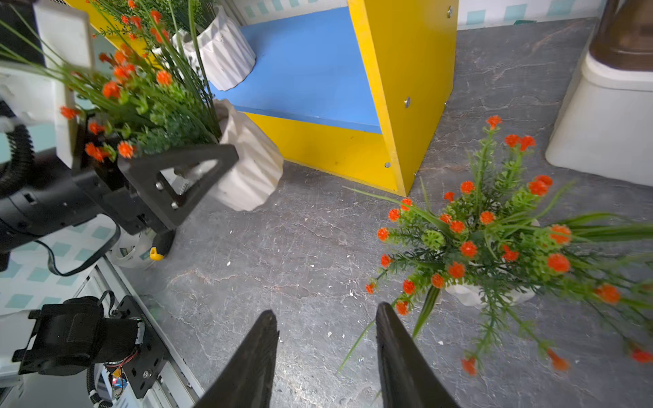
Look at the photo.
the blue board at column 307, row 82 distance (gripper tips) ... 29.6 cm
